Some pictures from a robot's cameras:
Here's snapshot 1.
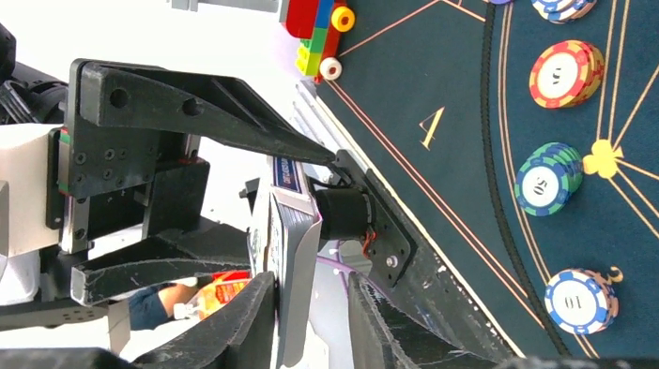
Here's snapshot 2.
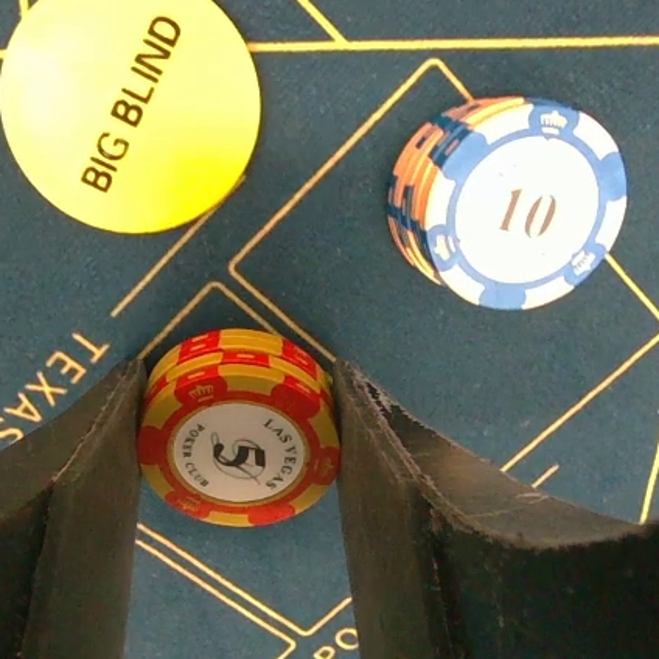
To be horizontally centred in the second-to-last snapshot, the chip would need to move left.
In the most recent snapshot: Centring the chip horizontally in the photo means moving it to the left.
